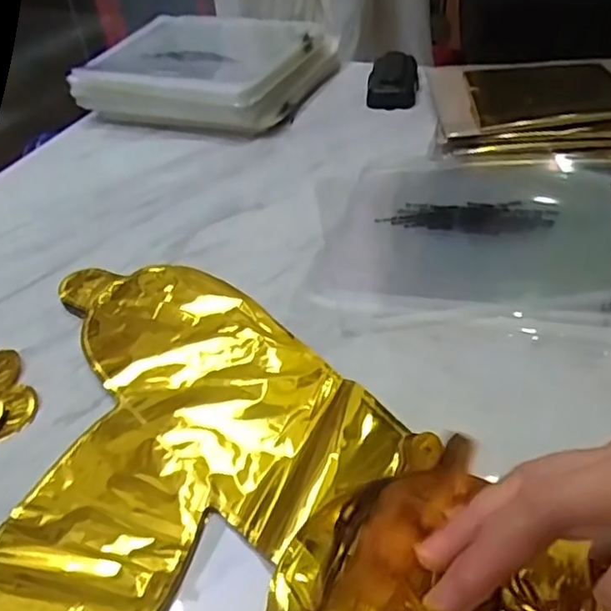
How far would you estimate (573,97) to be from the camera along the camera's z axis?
1.841 feet

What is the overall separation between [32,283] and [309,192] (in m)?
0.234

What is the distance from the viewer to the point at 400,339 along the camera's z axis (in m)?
0.390

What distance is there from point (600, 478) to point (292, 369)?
192 mm

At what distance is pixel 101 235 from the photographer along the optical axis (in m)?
0.512

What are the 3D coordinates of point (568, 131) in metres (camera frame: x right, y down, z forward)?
(0.224, -0.149, 0.536)

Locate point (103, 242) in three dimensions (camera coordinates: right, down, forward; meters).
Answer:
(-0.162, -0.050, 0.505)

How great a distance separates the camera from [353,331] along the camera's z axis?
0.397 meters

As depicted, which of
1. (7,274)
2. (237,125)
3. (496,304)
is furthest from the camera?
(237,125)

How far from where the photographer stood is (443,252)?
460 mm

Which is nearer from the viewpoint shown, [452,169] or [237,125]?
[452,169]

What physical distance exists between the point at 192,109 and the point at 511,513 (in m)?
0.518

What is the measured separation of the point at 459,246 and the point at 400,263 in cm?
4.9

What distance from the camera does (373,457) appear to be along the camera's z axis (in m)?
0.311

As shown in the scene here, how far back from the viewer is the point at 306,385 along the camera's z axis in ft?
1.186

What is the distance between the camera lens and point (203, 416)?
35.0 centimetres

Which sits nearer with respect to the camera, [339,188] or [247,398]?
[247,398]

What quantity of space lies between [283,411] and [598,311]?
0.682 feet

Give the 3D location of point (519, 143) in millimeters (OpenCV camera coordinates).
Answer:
(185, -140, 543)

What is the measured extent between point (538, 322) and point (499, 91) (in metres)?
0.307

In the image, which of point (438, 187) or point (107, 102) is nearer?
point (438, 187)

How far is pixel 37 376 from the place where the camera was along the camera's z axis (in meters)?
0.395

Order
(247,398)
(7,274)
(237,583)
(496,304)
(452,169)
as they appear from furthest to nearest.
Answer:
(452,169)
(7,274)
(496,304)
(247,398)
(237,583)
